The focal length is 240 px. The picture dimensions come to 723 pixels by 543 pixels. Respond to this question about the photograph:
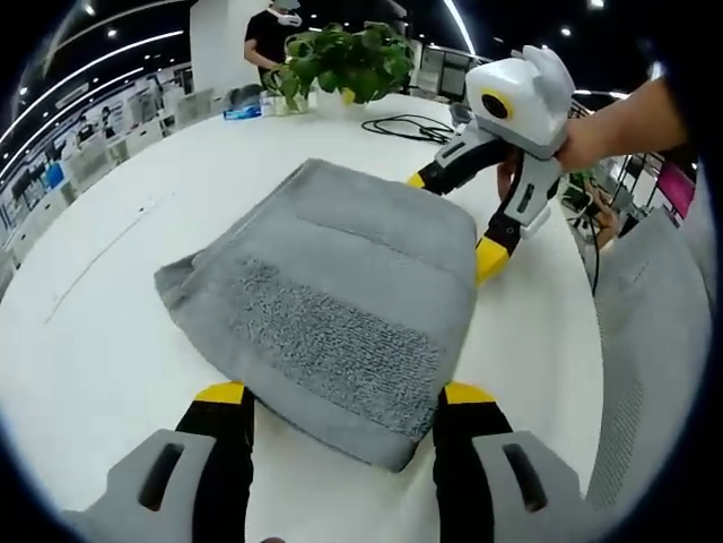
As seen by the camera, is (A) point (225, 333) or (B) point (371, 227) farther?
(B) point (371, 227)

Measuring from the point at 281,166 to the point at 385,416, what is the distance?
1.070 feet

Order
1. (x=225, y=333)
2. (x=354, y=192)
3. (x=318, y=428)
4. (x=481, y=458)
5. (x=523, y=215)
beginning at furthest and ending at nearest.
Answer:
(x=354, y=192), (x=523, y=215), (x=225, y=333), (x=318, y=428), (x=481, y=458)

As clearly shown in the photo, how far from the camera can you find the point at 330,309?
0.12 meters

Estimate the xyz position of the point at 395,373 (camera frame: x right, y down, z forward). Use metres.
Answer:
(0.019, 0.043, 0.099)

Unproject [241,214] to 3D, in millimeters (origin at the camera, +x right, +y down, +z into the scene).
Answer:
(-117, -64, 226)

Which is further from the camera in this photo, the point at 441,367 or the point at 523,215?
the point at 523,215

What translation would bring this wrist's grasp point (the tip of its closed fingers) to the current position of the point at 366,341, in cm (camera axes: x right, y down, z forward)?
(0.9, -2.0, -1.6)

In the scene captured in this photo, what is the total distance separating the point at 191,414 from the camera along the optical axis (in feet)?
0.21

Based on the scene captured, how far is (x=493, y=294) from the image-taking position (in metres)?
0.17

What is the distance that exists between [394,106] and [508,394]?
3.237 feet

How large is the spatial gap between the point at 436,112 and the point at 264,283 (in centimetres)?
106.0

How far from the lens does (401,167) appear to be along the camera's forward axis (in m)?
0.32

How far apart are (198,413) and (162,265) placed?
0.17 metres

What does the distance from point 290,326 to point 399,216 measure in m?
0.11

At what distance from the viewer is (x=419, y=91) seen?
2.50 metres

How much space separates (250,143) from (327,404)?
481 mm

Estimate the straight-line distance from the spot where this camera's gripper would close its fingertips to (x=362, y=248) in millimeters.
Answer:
72

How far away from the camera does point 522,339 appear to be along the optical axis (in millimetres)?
145

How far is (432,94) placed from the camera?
4.49m

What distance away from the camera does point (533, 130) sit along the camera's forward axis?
0.342 ft

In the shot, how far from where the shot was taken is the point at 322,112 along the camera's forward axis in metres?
0.56

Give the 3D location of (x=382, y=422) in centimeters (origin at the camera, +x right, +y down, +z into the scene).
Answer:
(1.2, 6.2, 8.7)

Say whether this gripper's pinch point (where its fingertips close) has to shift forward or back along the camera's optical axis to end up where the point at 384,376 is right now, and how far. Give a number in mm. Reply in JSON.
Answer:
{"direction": "back", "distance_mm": 26}

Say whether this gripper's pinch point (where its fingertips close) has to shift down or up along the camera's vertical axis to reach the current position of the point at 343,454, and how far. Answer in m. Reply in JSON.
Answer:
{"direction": "down", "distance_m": 0.041}

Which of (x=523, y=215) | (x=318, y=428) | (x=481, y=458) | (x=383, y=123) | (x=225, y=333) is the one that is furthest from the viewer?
(x=383, y=123)

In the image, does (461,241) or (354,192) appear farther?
(354,192)
